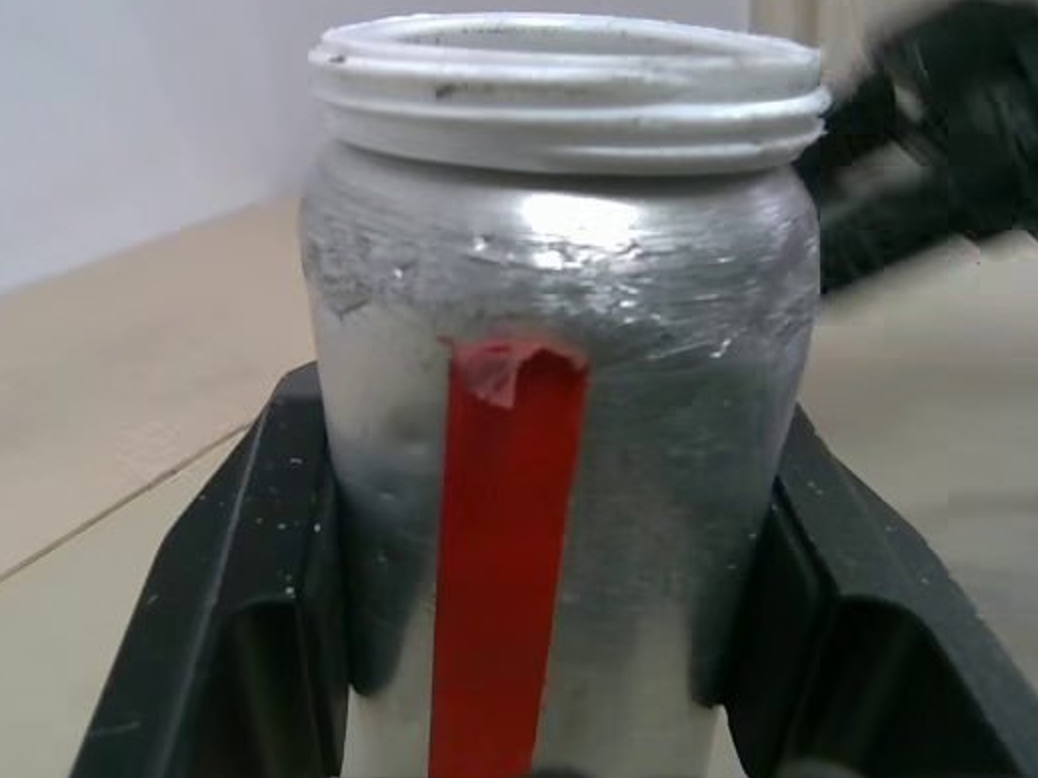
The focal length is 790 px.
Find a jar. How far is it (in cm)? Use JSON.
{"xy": [557, 429], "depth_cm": 5.7}
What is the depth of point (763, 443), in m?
0.062
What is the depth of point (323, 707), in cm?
6.3
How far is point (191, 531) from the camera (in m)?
0.064
